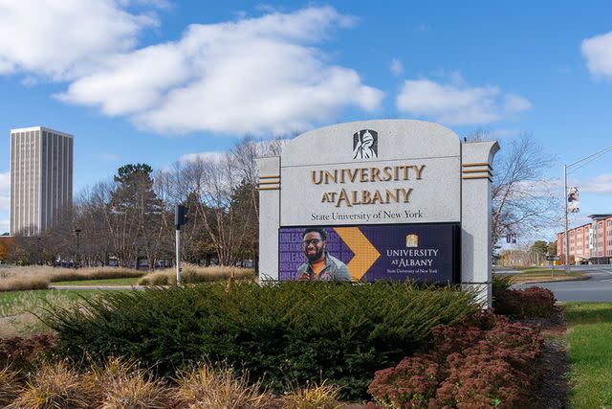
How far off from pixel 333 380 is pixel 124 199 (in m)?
66.3

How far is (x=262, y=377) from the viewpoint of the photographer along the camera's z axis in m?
6.74

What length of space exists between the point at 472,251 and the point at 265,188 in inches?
190

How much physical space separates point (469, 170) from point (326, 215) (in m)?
3.16

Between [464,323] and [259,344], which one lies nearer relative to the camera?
[259,344]

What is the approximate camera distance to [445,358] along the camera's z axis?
6824 millimetres

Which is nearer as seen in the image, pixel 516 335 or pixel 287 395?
pixel 287 395

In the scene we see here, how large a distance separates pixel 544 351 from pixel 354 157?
5.55 m

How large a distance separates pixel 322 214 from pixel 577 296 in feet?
49.7

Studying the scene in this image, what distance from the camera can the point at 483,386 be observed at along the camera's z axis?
5500 millimetres

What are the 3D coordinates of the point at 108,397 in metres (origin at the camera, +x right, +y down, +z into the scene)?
(-1.94, 1.90, 5.89)

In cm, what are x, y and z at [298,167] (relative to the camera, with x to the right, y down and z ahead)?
(-16, -84, 1349)

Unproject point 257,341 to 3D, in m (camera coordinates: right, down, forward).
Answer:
(-0.56, 1.59, 6.96)

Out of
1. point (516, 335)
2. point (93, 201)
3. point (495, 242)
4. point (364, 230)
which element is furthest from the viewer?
point (93, 201)

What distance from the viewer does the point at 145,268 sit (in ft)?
247

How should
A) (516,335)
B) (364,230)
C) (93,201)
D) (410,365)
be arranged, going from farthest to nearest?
(93,201)
(364,230)
(516,335)
(410,365)

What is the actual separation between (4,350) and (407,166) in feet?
26.6

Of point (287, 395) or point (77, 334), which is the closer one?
point (287, 395)

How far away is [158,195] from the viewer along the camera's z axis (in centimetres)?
6316

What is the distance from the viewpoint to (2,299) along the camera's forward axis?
19.9 meters

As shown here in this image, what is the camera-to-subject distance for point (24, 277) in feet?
99.1

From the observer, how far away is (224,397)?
18.5 feet

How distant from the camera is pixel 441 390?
5492 mm
